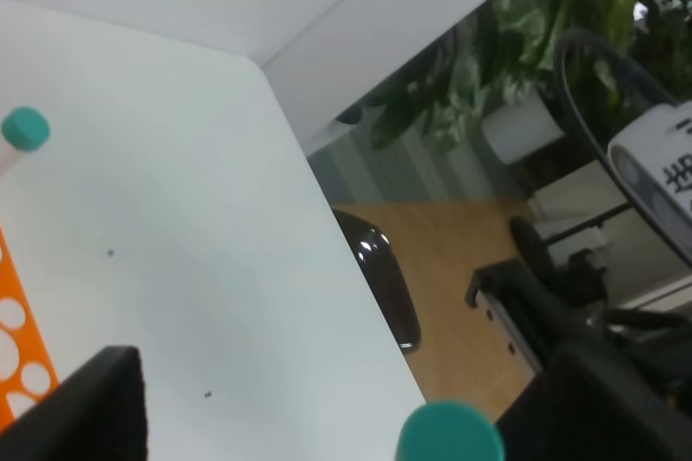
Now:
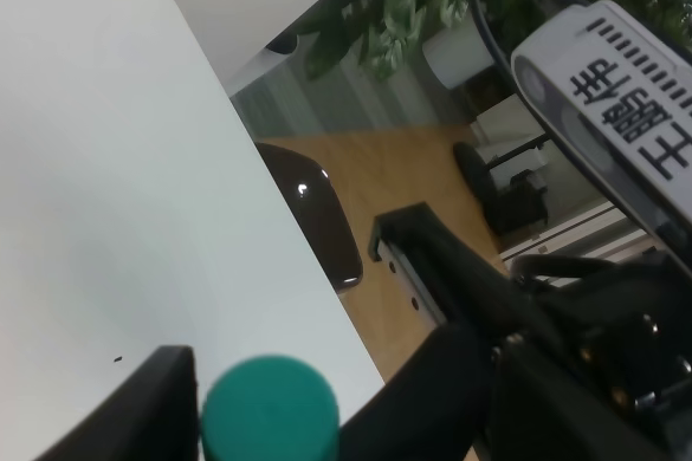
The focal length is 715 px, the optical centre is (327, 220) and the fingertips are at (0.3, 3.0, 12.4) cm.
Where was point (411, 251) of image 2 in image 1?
[506, 300]
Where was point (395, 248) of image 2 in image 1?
[492, 297]
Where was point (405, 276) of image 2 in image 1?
[502, 323]
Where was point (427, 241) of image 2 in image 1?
[522, 292]
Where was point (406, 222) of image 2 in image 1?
[502, 274]
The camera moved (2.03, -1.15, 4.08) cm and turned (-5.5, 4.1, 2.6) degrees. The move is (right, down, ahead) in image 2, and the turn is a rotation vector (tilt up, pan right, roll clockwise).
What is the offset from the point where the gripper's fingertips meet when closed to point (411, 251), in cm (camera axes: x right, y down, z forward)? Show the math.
Match in image 1: (506, 300)
Lens distortion: small
Corrected for the turn = (506, 300) rotated by (5.5, -4.1, -2.6) degrees = (453, 223)
Disparity in x = 453 - 411 = 42 px
Pixels from centre = 453 - 327 = 126 px
Depth = (focal length * move right - pixels from centre * move ahead) / disparity = (715 * 2.03 - 126 * 4.08) / 42 = (1451.45 - 514.08) / 42 = 937.37 / 42 = 22.3 cm
Right of the camera = (x - centre x) * depth / focal length = (411 - 327) * 22.3 / 715 = 2.6 cm
Down from the camera = (y - centre y) * depth / focal length = (251 - 220) * 22.3 / 715 = 1.0 cm
Offset = (right, down, depth) - fingertips = (2.6, 1.0, 22.3) - (0.3, 3.0, 12.4) = (2.3, -2.0, 9.9) cm
Is that point where the fingertips would close? no
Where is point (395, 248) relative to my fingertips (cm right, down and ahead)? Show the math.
Match in image 1: (492, 297)
Lens distortion: small
Corrected for the turn = (492, 297) rotated by (5.5, -4.1, -2.6) degrees = (440, 221)
Disparity in x = 440 - 395 = 45 px
Pixels from centre = 440 - 327 = 113 px
Depth = (focal length * move right - pixels from centre * move ahead) / disparity = (715 * 2.03 - 113 * 4.08) / 45 = (1451.45 - 461.04) / 45 = 990.41 / 45 = 22.0 cm
Right of the camera = (x - centre x) * depth / focal length = (395 - 327) * 22.0 / 715 = 2.1 cm
Down from the camera = (y - centre y) * depth / focal length = (248 - 220) * 22.0 / 715 = 0.9 cm
Offset = (right, down, depth) - fingertips = (2.1, 0.9, 22.0) - (0.3, 3.0, 12.4) = (1.8, -2.1, 9.6) cm
Is that point where the fingertips would close? no
